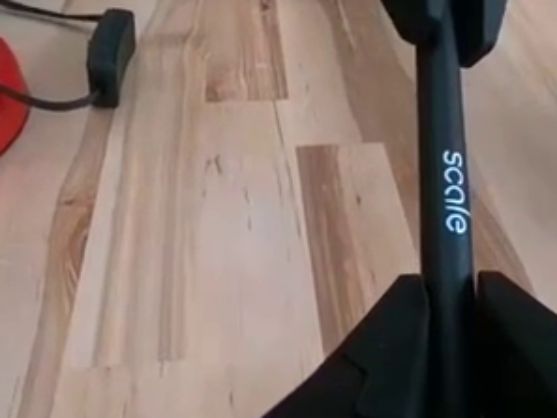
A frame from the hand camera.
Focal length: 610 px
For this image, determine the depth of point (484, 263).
244 millimetres
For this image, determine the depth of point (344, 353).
74 millimetres
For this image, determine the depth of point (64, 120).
318 millimetres
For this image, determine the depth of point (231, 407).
206 millimetres
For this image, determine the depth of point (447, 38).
129 millimetres
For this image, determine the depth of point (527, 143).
300 millimetres
